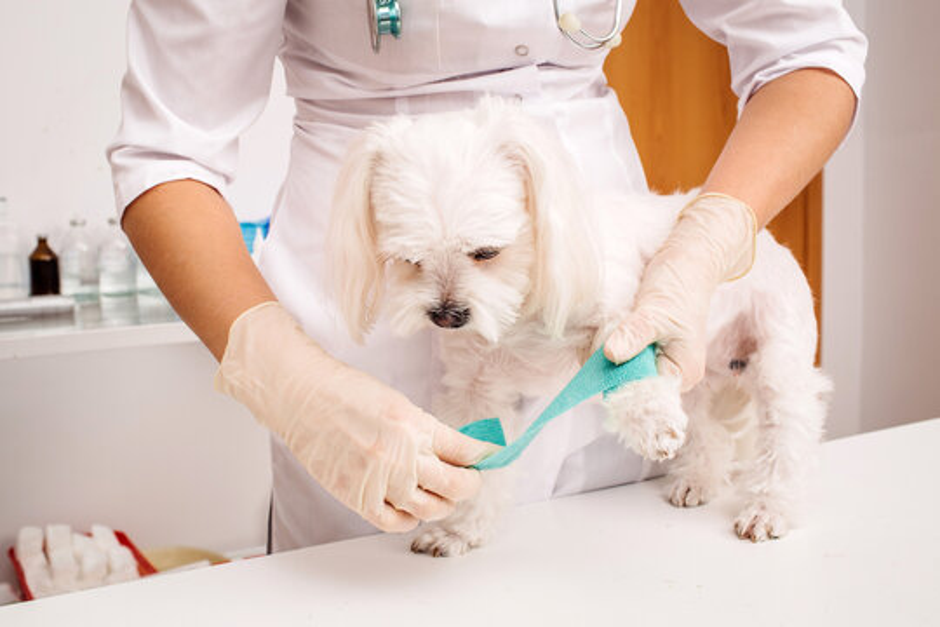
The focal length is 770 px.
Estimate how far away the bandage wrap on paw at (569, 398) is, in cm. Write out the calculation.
Endpoints: (472, 466), (657, 362)
True size ≈ 22.3 cm
Size in pixels = √((657 - 472)² + (466 - 362)²) = 212 px
Distance from the camera = focal length × true size / size in pixels = 770 × 22.3 / 212 = 81.0 cm
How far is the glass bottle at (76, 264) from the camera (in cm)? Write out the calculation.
Endpoints: (77, 218), (79, 299)
True size ≈ 24.2 cm
Size in pixels = √((79 - 77)² + (299 - 218)²) = 81 px
Distance from the camera = focal length × true size / size in pixels = 770 × 24.2 / 81 = 230.0 cm
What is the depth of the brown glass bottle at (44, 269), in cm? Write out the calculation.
Endpoints: (42, 235), (45, 296)
True size ≈ 17.6 cm
Size in pixels = √((45 - 42)² + (296 - 235)²) = 61 px
Distance from the camera = focal length × true size / size in pixels = 770 × 17.6 / 61 = 222.2 cm
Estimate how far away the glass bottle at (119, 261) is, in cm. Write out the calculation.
Endpoints: (114, 218), (113, 296)
True size ≈ 23.0 cm
Size in pixels = √((114 - 113)² + (296 - 218)²) = 78 px
Distance from the camera = focal length × true size / size in pixels = 770 × 23.0 / 78 = 227.1 cm
